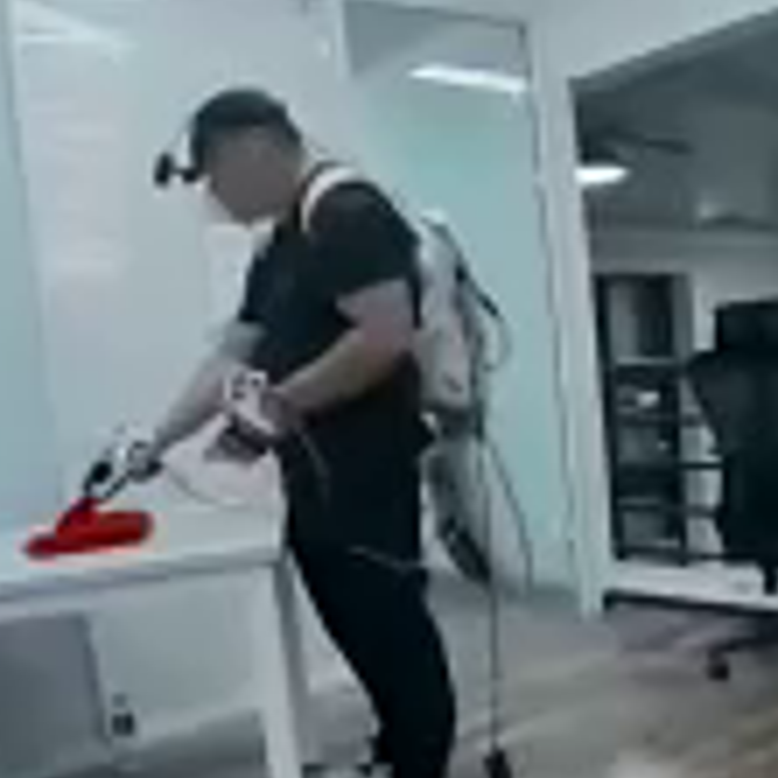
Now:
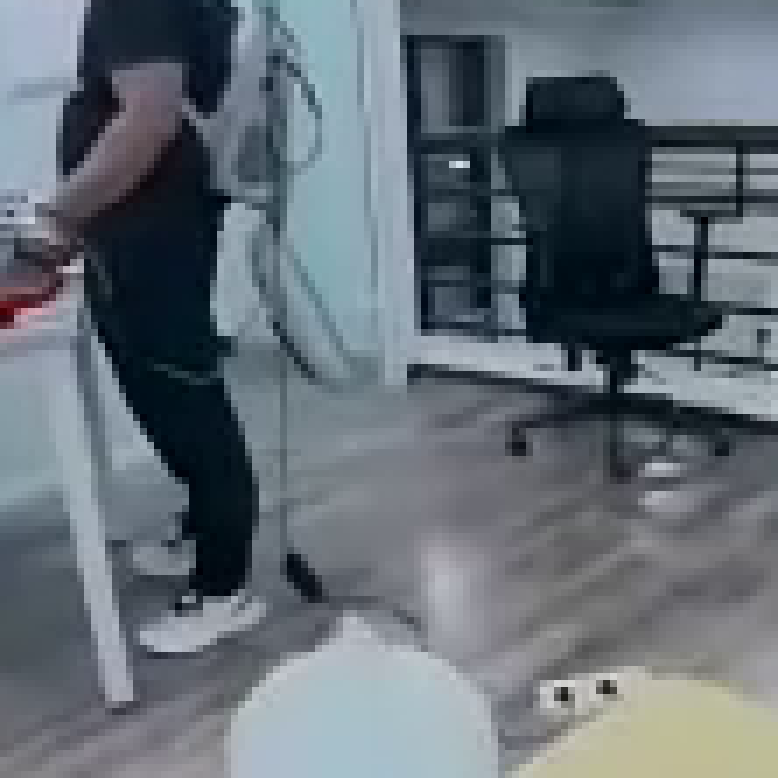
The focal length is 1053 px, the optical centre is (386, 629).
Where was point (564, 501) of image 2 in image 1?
[767, 726]
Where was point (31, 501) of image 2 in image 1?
[227, 723]
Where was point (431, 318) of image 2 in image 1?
[625, 546]
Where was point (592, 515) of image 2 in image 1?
out of view
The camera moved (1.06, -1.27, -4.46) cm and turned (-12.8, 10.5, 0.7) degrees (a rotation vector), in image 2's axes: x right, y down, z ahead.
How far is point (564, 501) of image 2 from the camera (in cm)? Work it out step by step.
Same point in image 1: (767, 726)
Lens distortion: too large to triangulate
Depth ~ 292.7 cm
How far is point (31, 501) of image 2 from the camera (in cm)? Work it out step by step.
Same point in image 1: (227, 723)
Lens distortion: too large to triangulate
Depth ~ 316.3 cm
